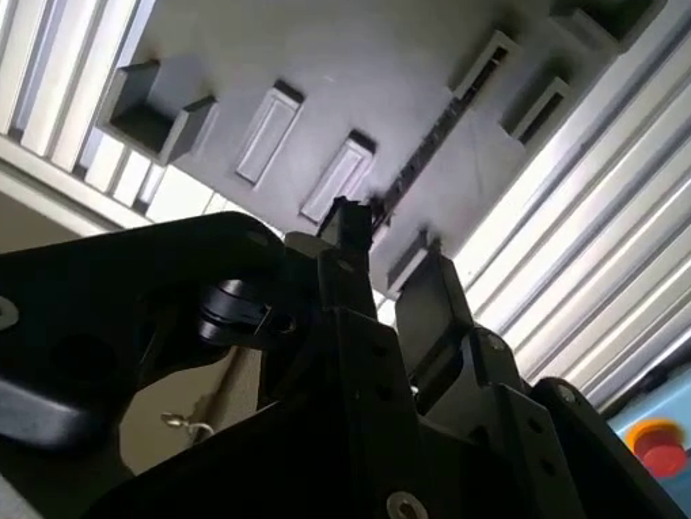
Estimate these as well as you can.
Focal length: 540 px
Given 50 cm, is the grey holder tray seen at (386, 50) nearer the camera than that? yes
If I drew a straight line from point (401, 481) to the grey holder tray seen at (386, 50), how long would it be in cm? 25.1 cm
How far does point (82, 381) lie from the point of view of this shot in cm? 6.6 cm
